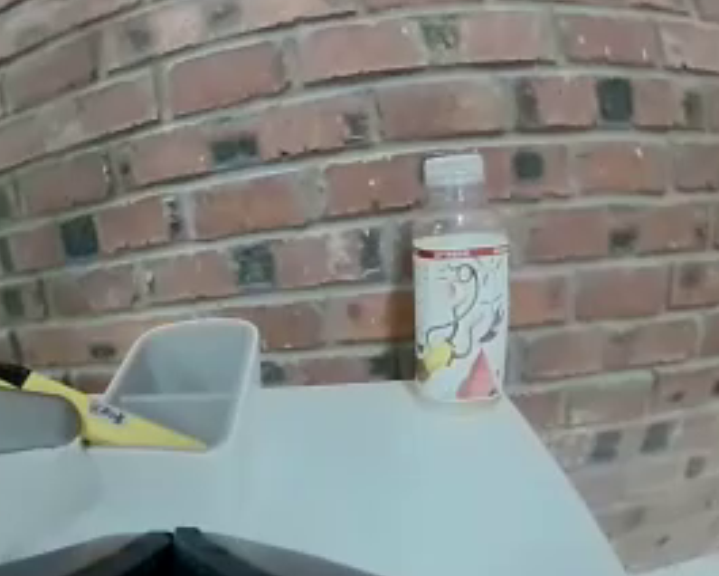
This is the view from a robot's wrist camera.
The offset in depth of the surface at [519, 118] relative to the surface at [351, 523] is 6.3in.
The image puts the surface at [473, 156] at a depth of 11.5in.
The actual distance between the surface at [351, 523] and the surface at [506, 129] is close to 13.1in.
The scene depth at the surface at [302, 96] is 13.5in.
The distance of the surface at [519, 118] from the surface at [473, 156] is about 4.7in.
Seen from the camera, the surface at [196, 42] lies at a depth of 12.5in.
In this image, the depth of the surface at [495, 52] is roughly 14.1in.
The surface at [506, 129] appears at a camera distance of 14.7in.
